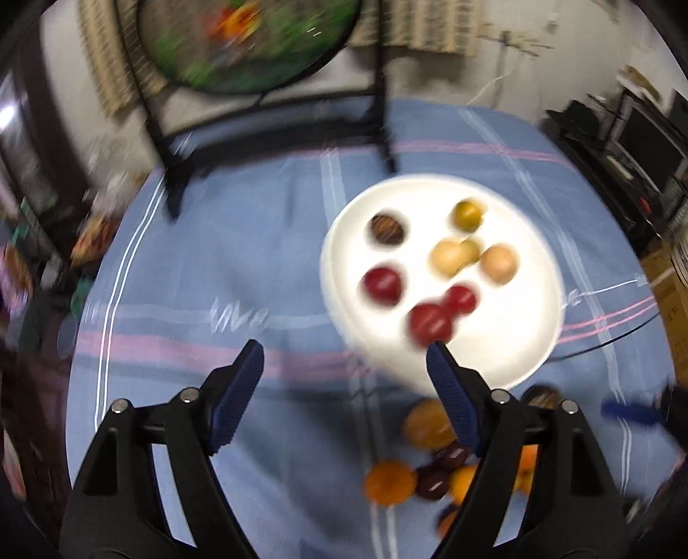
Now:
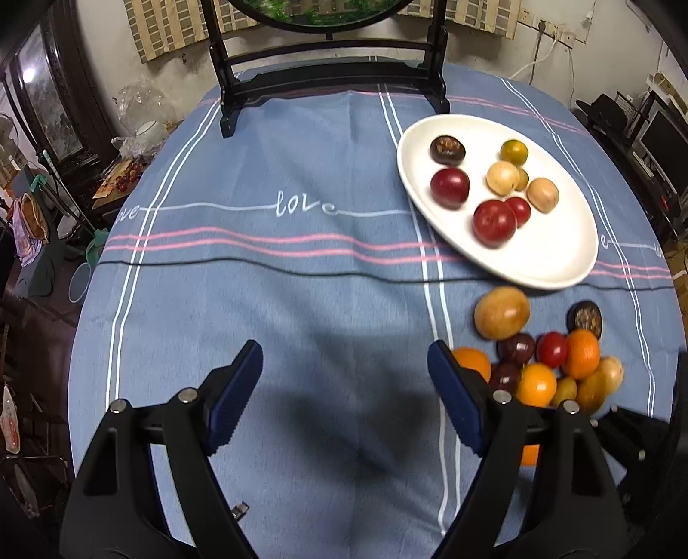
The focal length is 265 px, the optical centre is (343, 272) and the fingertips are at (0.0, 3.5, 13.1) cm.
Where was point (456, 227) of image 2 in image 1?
[390, 331]
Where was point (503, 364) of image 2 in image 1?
[432, 473]
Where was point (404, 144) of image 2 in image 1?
[334, 236]
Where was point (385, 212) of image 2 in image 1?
[317, 315]
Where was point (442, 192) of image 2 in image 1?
[373, 294]
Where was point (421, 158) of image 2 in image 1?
[355, 246]
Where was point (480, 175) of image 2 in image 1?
[425, 254]
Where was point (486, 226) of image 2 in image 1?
[420, 333]
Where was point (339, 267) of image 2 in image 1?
[269, 388]
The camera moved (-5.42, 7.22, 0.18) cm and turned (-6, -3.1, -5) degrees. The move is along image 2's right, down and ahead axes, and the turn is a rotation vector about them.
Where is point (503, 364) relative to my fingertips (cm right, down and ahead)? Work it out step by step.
In image 1: (432, 473)
Lens distortion: too large to triangulate
Depth ~ 15.8 cm
Right of the camera ~ 11.6 cm
Down from the camera ~ 6.7 cm
Offset = (right, down, depth) - fingertips = (11.6, 6.7, 15.8) - (0.0, 3.5, 13.1) = (11.6, 3.2, 2.7) cm
If I closed now, would that point be between the fingertips? no
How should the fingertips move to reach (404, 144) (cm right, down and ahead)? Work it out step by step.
In image 1: (334, 236)
Lens distortion: too large to triangulate
Depth ~ 24.8 cm
Right of the camera ~ 6.3 cm
Down from the camera ~ -13.3 cm
Offset = (right, down, depth) - fingertips = (6.3, -13.3, 24.8) - (0.0, 3.5, 13.1) = (6.3, -16.8, 11.7) cm
If I closed now, would that point be between the fingertips? no
